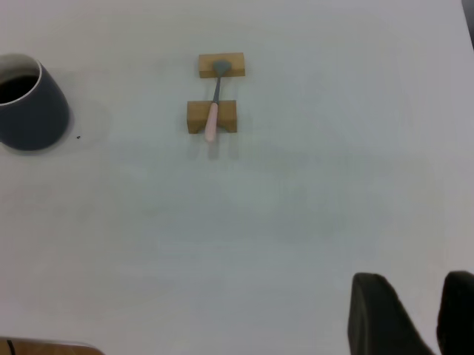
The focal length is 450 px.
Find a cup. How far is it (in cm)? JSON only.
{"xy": [30, 106], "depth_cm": 49.2}
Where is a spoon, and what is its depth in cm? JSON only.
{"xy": [213, 112], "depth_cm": 52.9}
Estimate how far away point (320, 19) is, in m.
0.643
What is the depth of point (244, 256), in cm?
48.2
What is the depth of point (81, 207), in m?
0.510
